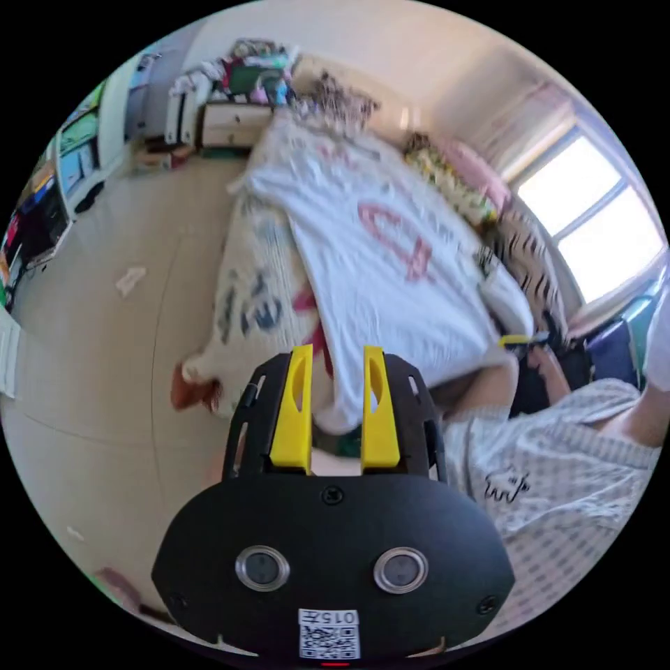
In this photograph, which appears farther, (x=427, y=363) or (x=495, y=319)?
(x=495, y=319)

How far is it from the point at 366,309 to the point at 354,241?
0.523 ft

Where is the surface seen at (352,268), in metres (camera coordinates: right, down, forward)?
(0.026, -0.132, 0.336)

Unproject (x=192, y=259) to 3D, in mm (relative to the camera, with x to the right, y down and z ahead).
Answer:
(-625, -354, 665)

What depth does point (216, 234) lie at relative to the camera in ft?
2.446

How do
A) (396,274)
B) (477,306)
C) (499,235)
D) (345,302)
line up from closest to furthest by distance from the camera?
(345,302) → (396,274) → (477,306) → (499,235)

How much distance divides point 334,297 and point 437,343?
0.835 ft

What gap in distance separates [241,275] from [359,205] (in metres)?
0.389

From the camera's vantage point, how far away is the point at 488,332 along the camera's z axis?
0.572 m

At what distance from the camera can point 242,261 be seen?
0.901 feet

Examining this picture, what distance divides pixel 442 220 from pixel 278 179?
0.811m

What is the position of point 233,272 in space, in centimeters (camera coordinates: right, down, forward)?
(-16.4, -10.9, 27.2)

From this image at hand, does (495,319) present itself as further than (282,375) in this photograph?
Yes

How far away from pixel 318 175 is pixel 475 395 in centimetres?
82.6

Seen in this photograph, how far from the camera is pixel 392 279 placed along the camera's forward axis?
1.276 feet

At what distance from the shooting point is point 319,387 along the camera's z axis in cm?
25.8

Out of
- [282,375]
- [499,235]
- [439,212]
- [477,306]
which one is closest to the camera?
[282,375]

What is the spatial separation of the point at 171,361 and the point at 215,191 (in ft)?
3.334

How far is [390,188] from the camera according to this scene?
63.2 cm

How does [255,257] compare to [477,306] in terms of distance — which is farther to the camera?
[477,306]

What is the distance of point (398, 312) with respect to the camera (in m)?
0.364

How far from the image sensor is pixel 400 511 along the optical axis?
4.0cm

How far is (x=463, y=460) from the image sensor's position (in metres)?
0.314
